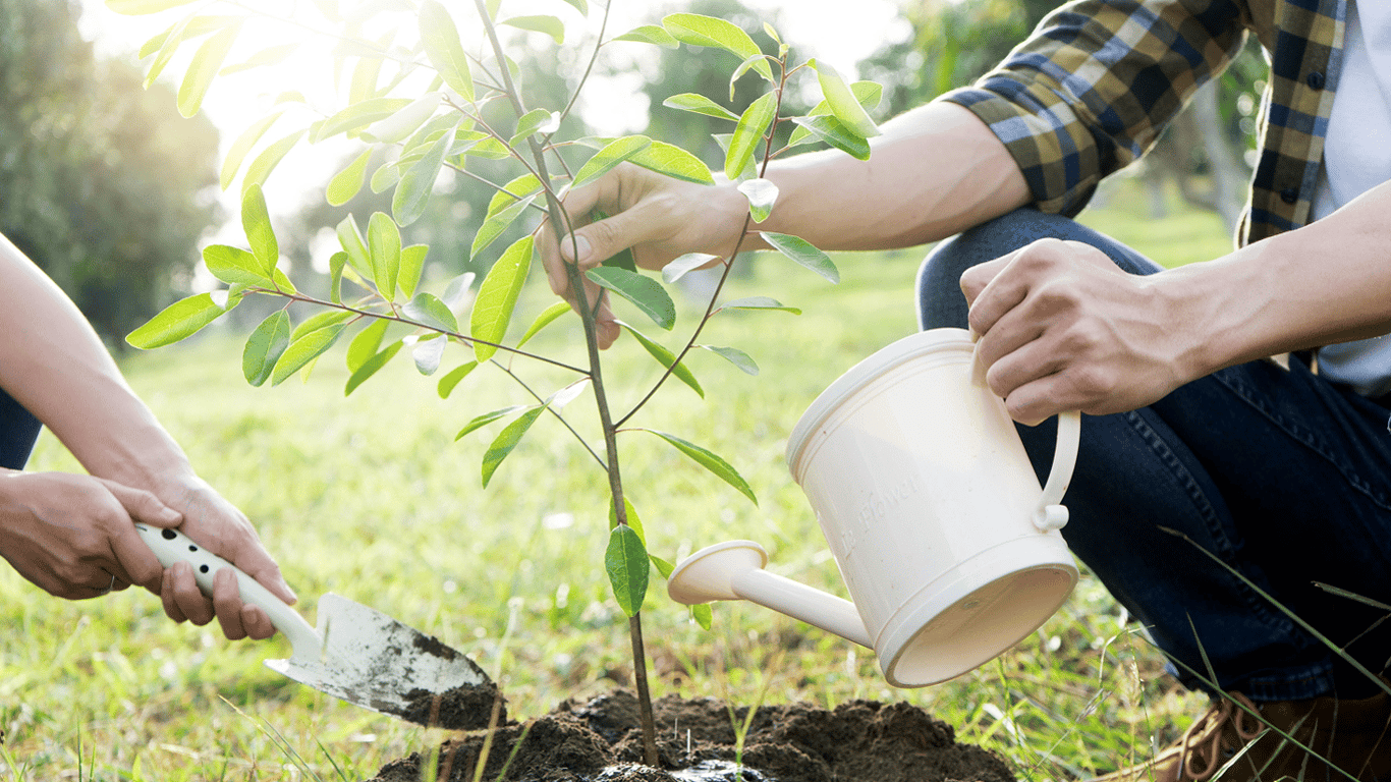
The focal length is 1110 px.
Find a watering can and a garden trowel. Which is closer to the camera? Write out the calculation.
Watering can: pixel (915, 515), depth ≈ 51.4 cm
Garden trowel: pixel (352, 649), depth ≈ 66.2 cm
Comparison: 51.4 < 66.2
Closer to the camera: watering can
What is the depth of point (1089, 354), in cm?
49.7
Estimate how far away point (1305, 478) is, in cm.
65.5
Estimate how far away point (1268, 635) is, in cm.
66.3
